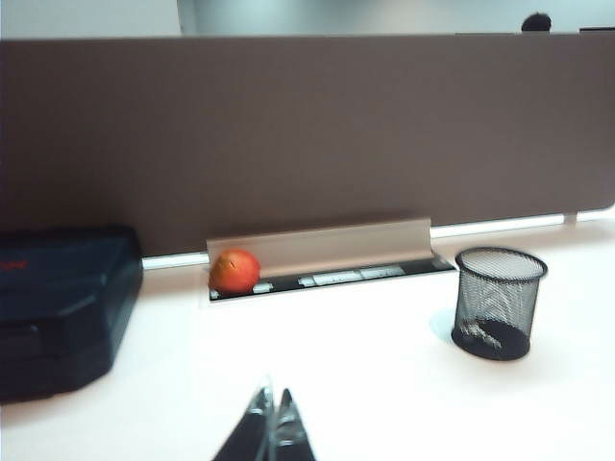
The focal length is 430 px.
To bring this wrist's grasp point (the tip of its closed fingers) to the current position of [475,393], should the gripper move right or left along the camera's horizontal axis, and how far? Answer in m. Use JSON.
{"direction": "right", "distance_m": 0.161}

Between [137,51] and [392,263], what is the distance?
0.477 metres

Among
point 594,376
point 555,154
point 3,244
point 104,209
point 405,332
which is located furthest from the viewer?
point 555,154

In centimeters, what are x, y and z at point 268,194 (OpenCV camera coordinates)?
(-7.5, -5.9, 69.0)

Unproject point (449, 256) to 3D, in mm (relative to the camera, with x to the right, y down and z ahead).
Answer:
(221, 42, 722)

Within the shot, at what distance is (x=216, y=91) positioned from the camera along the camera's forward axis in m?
0.616

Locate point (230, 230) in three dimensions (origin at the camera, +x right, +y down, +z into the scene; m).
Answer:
(-0.137, -0.003, 0.699)

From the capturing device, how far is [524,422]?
1.249 ft

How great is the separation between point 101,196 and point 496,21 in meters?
4.199

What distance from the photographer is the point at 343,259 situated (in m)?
0.720

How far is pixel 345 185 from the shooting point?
0.714m

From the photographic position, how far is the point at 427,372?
44.9cm

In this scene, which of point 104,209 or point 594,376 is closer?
point 594,376

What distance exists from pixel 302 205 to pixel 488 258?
31.0cm

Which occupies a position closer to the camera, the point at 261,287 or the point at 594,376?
the point at 594,376

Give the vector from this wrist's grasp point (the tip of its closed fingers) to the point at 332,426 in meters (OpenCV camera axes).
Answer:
(0.023, 0.133, 0.287)

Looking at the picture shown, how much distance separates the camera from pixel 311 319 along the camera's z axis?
549 millimetres

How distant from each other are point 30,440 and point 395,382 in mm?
332

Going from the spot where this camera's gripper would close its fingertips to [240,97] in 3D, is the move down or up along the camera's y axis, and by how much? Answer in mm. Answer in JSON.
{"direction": "up", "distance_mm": 230}

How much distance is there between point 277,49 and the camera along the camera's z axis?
2.013ft

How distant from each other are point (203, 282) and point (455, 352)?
371 mm

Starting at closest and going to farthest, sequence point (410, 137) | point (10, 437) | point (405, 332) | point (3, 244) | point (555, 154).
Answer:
point (10, 437) → point (405, 332) → point (3, 244) → point (410, 137) → point (555, 154)

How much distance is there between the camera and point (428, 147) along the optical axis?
720mm

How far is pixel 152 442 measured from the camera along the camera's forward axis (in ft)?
1.220

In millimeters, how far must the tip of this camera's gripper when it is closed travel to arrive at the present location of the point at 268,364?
387

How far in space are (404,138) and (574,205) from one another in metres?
0.384

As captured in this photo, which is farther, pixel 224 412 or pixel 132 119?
pixel 132 119
